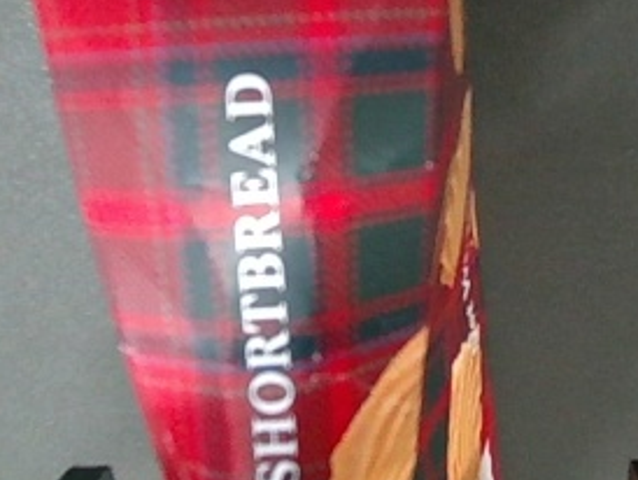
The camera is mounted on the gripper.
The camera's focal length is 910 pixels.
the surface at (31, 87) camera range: 19.3 cm
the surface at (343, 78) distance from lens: 8.2 cm
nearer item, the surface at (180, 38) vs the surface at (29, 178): the surface at (180, 38)
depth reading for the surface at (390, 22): 8.3 cm
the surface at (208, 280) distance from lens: 8.7 cm
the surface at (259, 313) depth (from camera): 8.7 cm
